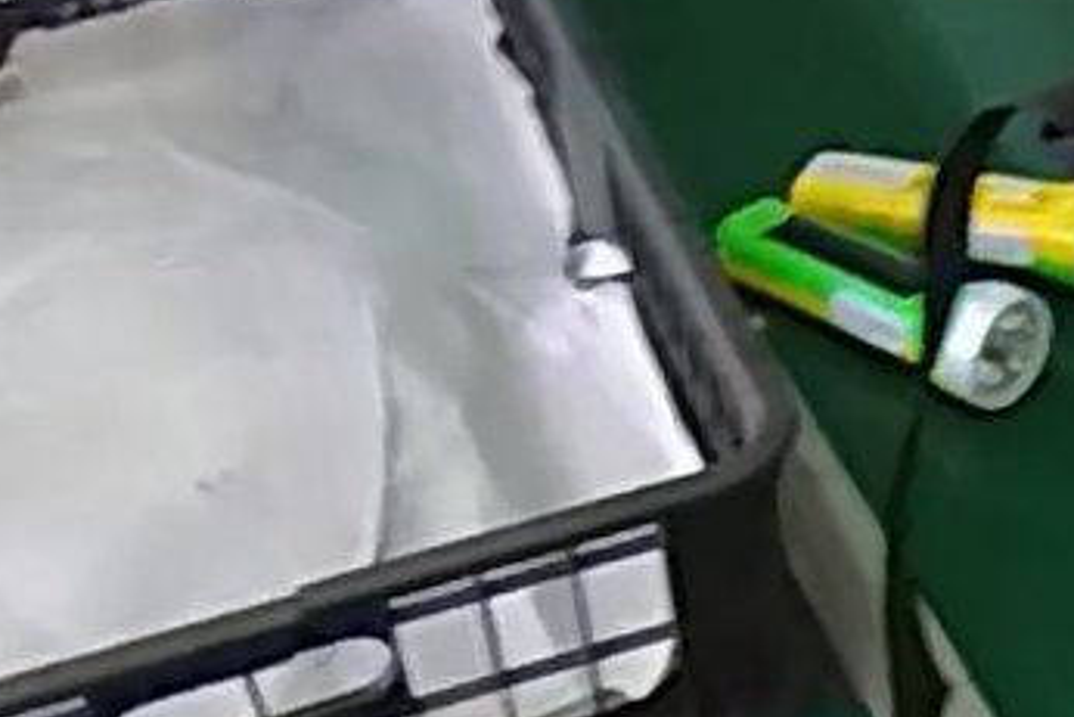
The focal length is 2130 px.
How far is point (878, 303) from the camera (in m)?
0.924
